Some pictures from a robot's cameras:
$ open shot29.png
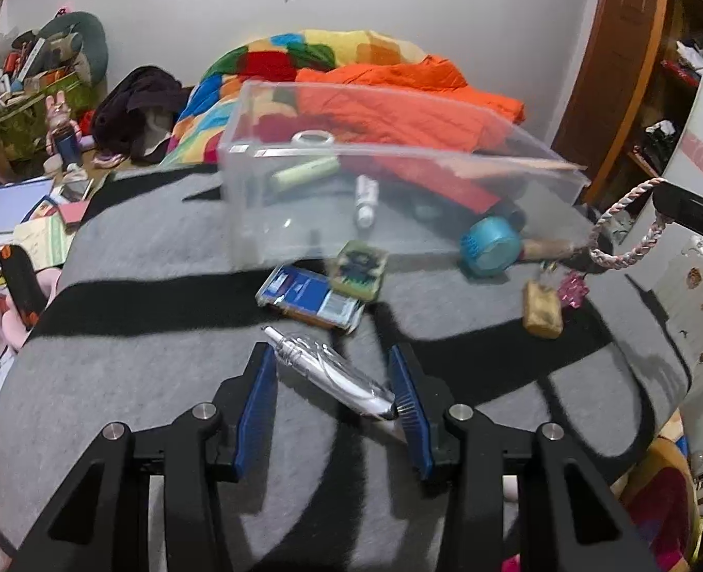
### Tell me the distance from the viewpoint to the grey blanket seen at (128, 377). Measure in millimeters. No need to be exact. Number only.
115

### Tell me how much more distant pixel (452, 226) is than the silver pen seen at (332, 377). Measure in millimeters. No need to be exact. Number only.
80

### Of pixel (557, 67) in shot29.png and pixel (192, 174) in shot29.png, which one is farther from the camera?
pixel (557, 67) in shot29.png

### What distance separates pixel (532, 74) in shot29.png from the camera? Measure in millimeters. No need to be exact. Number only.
1573

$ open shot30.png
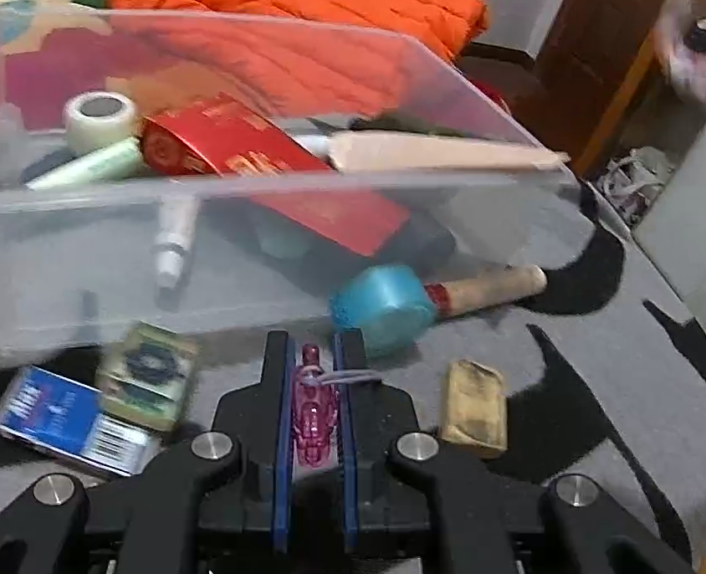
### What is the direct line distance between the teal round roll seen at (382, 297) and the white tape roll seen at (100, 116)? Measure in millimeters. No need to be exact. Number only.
179

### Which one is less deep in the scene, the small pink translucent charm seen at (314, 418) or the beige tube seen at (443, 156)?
small pink translucent charm

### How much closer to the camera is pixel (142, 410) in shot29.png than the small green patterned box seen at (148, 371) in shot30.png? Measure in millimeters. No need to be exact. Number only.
48

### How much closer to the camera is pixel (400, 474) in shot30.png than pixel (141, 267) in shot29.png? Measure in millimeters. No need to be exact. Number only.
77

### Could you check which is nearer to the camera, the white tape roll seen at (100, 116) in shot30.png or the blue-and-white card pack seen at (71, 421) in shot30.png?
blue-and-white card pack

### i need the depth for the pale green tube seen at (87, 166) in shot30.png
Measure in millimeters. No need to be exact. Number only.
209

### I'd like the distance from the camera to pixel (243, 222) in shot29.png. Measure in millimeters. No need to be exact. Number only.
155

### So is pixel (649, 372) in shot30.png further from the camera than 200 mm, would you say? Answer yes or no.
yes

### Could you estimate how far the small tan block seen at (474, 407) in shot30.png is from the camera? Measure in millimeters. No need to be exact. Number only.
187

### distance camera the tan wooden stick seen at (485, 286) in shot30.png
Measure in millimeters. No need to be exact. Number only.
239

